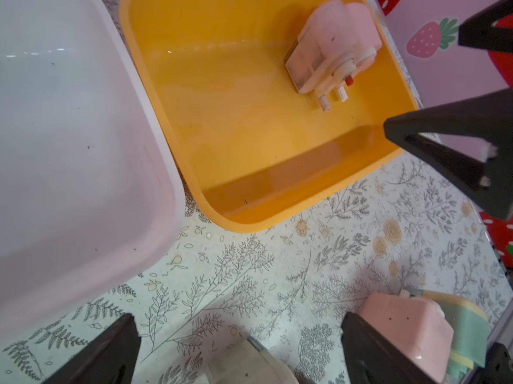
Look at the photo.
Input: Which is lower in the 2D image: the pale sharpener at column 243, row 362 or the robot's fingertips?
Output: The pale sharpener at column 243, row 362 is lower in the 2D image.
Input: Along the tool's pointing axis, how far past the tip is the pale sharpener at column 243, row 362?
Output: That'd be 4.8 centimetres.
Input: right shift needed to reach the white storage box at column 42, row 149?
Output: No.
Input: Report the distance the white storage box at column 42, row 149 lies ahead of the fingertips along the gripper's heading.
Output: Roughly 13.9 centimetres.
